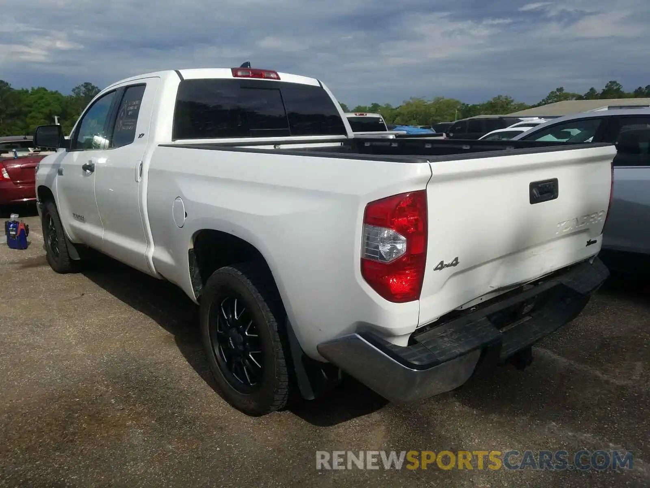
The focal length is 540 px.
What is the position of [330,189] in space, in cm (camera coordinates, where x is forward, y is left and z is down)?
(224, -2, -23)

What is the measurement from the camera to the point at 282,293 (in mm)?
2510

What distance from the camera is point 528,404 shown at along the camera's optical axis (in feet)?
10.1

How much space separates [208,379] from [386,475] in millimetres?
1414

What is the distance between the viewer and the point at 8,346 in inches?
157

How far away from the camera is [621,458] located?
2.59 metres

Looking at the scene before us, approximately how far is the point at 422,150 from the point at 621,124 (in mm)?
1983

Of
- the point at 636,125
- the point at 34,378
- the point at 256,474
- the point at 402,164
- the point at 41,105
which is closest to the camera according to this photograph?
the point at 402,164

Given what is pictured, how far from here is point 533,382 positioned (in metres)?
3.33

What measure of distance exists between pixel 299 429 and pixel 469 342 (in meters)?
1.14

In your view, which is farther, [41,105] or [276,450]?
[41,105]

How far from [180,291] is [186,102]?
82.6 inches

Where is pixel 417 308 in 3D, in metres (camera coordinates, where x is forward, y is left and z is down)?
(2.16, -0.38, 0.26)

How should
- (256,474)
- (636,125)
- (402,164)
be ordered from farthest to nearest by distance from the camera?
(636,125), (256,474), (402,164)

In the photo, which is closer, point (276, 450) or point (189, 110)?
point (276, 450)

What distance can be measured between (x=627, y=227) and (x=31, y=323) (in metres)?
4.98

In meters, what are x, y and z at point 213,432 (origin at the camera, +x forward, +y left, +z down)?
(2.88, 0.60, 1.01)

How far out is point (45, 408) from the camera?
10.3ft

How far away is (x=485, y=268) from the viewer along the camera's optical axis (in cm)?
242

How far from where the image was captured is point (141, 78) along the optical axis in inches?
157

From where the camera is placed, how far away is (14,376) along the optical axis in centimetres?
352

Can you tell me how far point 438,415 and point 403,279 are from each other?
4.07 ft

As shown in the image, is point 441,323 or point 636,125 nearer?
point 441,323
